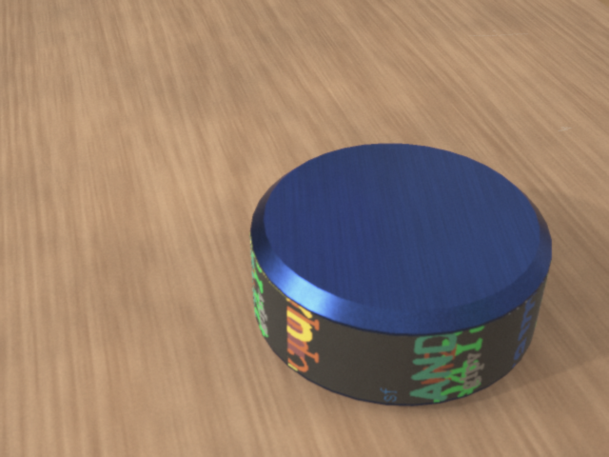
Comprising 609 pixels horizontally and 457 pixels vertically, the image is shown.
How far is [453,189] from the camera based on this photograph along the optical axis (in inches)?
9.55

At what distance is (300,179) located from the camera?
247mm

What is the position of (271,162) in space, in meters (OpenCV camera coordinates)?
(-0.013, -0.025, 0.318)

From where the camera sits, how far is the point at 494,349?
21.4 centimetres

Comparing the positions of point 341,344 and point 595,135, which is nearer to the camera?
point 341,344

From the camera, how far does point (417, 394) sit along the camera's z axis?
0.215 meters

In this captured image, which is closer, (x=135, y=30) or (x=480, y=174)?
(x=480, y=174)

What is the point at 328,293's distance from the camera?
20.7 cm

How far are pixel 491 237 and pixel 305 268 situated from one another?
0.052 meters

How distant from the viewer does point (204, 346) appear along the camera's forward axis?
24.1 cm

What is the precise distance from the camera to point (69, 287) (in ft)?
0.858

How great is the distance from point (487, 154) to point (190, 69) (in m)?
0.143

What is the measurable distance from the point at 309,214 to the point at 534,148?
13.1cm

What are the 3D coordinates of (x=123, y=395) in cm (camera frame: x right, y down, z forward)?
(-5.0, 4.6, 22.6)

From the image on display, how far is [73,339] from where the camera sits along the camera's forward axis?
24.3cm

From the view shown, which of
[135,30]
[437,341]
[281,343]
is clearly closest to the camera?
[437,341]

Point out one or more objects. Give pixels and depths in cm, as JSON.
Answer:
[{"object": "can", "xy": [398, 272], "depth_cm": 21.3}]

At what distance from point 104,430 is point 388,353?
7.8cm
